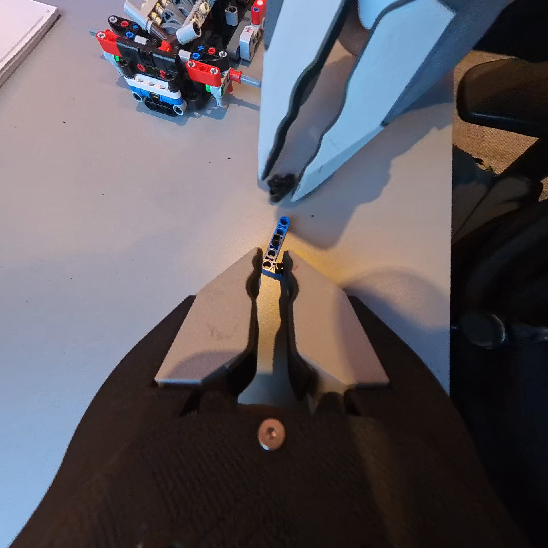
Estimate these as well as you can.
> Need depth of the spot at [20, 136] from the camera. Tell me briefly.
It's 16.3 centimeters away.
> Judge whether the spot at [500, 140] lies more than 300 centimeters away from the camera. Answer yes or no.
no
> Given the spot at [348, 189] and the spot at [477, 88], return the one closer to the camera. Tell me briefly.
The spot at [348, 189] is nearer the lens.
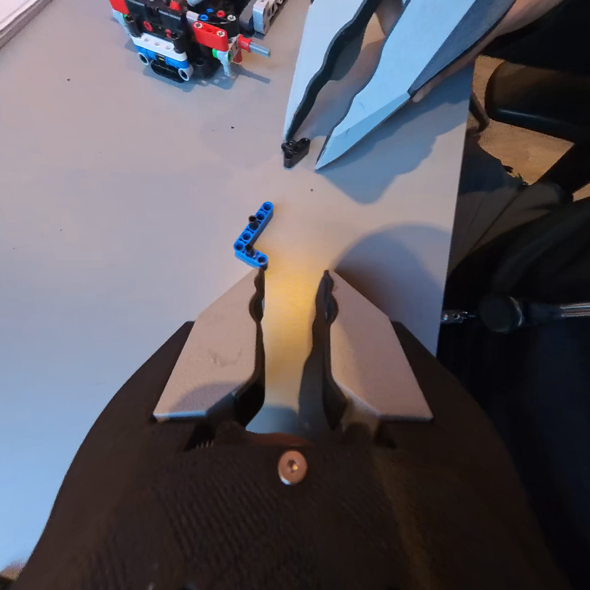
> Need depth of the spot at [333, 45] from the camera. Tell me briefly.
It's 13.8 centimeters away.
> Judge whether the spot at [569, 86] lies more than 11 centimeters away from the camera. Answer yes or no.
yes
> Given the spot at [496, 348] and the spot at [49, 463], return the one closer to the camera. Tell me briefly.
The spot at [49, 463] is nearer the lens.
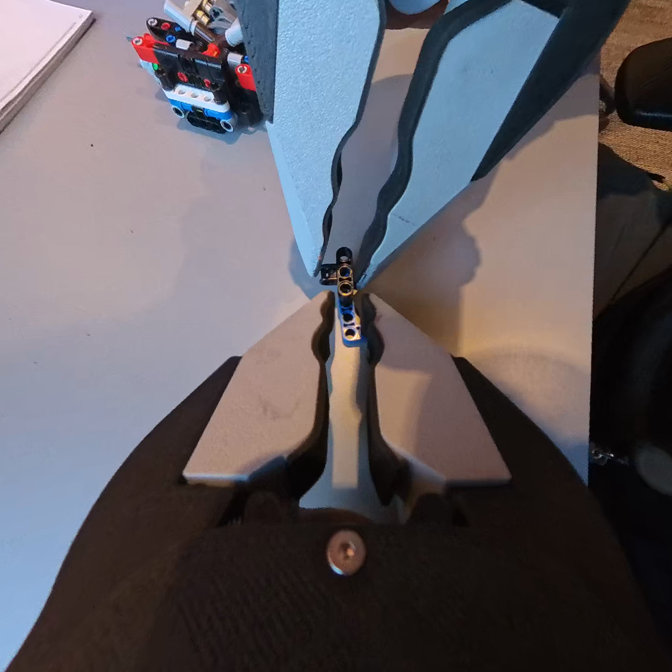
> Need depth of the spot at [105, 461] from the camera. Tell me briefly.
It's 15.3 centimeters away.
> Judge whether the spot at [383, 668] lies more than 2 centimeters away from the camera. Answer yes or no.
yes
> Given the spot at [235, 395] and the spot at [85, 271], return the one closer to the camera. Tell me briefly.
The spot at [235, 395] is nearer the lens.
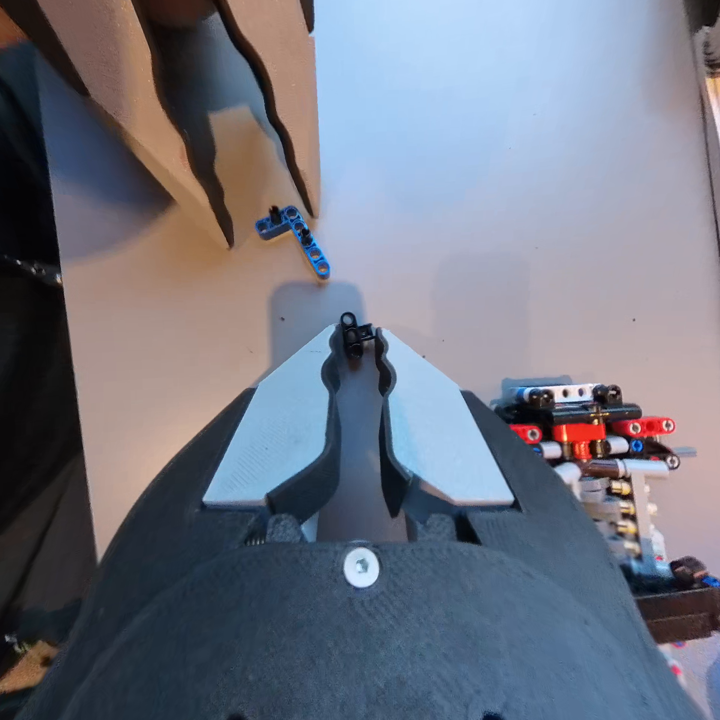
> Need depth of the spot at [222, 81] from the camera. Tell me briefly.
It's 16.2 centimeters away.
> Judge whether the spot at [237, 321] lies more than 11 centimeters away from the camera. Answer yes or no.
yes
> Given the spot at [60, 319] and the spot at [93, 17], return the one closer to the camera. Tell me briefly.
The spot at [93, 17] is nearer the lens.
